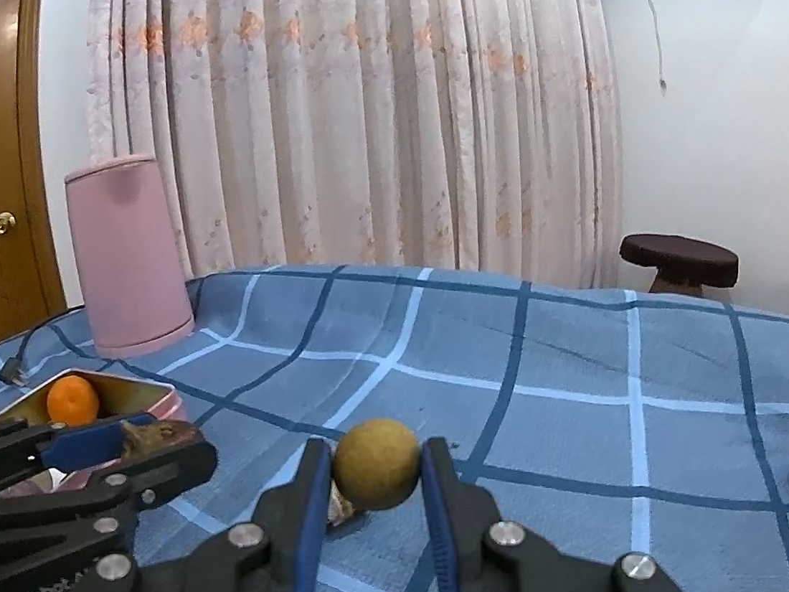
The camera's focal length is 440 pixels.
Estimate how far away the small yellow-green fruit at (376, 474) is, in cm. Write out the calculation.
True span ~ 2.6 cm
Edge pixels: (376, 419), (376, 509)
Span in pixels = 509 - 419 = 90 px
Depth = focal length * true span / span in pixels = 440 * 2.6 / 90 = 12.7 cm
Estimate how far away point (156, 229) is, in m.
0.452
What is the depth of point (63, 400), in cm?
29.0
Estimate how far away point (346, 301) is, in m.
0.457
